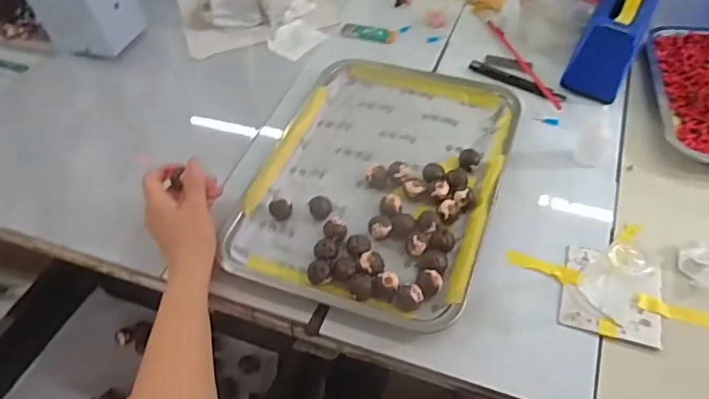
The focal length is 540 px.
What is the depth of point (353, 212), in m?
0.609
